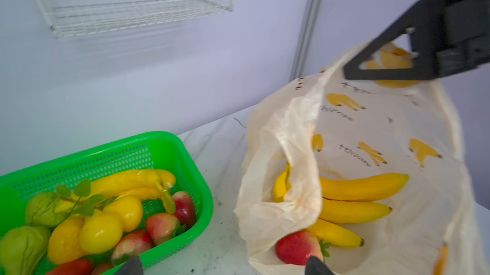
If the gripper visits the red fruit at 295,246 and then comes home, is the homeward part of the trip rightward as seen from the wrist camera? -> No.
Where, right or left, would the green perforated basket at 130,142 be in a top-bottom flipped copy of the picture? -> Left.
